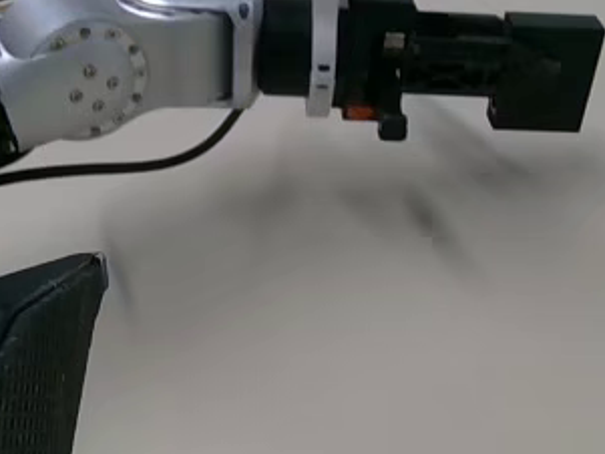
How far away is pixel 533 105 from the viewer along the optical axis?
372 mm

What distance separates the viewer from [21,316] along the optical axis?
0.077 meters

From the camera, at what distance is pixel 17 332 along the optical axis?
0.074m

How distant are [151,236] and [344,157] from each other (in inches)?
4.34

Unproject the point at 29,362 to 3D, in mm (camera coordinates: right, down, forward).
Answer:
(-26, 13, 76)

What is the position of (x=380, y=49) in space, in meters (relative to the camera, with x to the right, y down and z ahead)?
(0.034, -0.078, 0.347)

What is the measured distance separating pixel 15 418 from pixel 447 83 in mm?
319

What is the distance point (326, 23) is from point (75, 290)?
0.889 ft

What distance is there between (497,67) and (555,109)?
4.0 centimetres

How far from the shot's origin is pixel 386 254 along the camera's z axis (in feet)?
1.190

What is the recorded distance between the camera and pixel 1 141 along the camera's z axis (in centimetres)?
32.9

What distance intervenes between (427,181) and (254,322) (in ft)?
0.385

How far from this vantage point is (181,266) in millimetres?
376

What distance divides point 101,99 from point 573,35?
20.9 centimetres

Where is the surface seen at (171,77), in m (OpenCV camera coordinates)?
(-0.058, -0.066, 0.349)

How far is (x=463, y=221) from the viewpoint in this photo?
37.1cm

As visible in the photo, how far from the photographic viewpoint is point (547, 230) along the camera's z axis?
1.180 ft

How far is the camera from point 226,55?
35.2 centimetres
